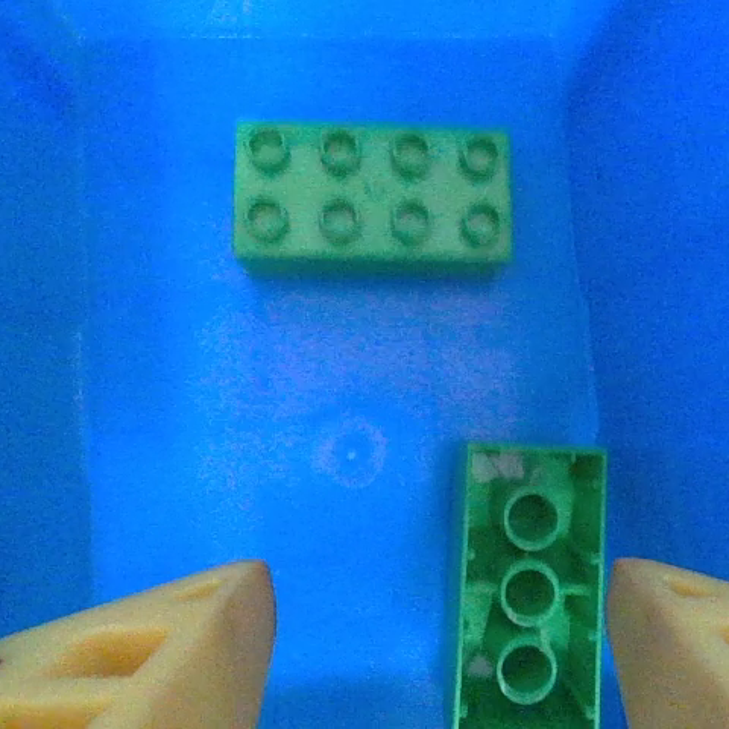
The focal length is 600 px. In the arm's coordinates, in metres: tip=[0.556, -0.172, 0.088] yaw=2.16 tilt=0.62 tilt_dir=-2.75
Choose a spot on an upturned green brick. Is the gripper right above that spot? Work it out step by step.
Upturned green brick: pixel (530, 609)
Going straight down, the gripper lands at: (407, 543)
Error right in the picture ≈ 0.025 m
Error up in the picture ≈ -0.012 m
Picture right, in the arm's axes = (cos(yaw), sin(yaw)) = (cos(2.16), sin(2.16)) = (-0.556, 0.831)
Picture up, in the arm's axes = (-sin(yaw), cos(yaw)) = (-0.831, -0.556)
Move = error right × picture right + error up × picture up = 0.025 × (-0.556, 0.831) + (-0.012) × (-0.831, -0.556) = (-0.004, 0.027) m
New position = tip + move = (0.556, -0.172) + (-0.004, 0.027) = (0.552, -0.145) m
Length of the move = √((-0.004)² + 0.027²) = 0.027 m
Lined up (within 0.02 m)? 0.027 ≥ 0.02, so no
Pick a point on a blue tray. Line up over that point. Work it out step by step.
Blue tray: pixel (717, 230)
Going straight down, the gripper lands at: (407, 543)
Error right in the picture ≈ 0.046 m
Error up in the picture ≈ 0.058 m
Picture right, in the arm's axes = (cos(yaw), sin(yaw)) = (cos(2.16), sin(2.16)) = (-0.556, 0.831)
Picture up, in the arm's axes = (-sin(yaw), cos(yaw)) = (-0.831, -0.556)
Move = error right × picture right + error up × picture up = 0.046 × (-0.556, 0.831) + 0.058 × (-0.831, -0.556) = (-0.074, 0.006) m
New position = tip + move = (0.556, -0.172) + (-0.074, 0.006) = (0.482, -0.166) m
Length of the move = √((-0.074)² + 0.006²) = 0.074 m
Already lined up (within 0.02 m)? 0.074 ≥ 0.02, so no
